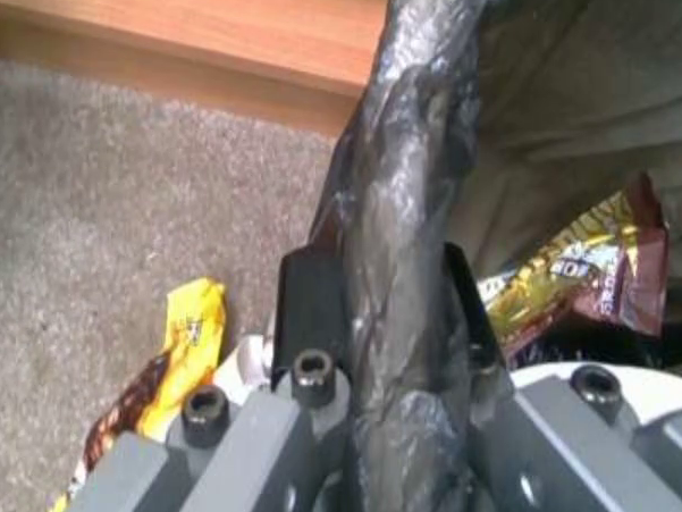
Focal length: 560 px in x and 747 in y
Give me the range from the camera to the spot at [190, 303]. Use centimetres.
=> 38.9 cm
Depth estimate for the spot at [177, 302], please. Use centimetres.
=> 39.1 cm
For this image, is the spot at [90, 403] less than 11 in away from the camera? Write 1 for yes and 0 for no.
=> 0
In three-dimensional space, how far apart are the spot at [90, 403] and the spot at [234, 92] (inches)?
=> 8.4 in
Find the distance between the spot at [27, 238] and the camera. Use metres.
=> 0.406 m
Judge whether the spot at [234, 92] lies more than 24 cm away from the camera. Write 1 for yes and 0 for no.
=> 1
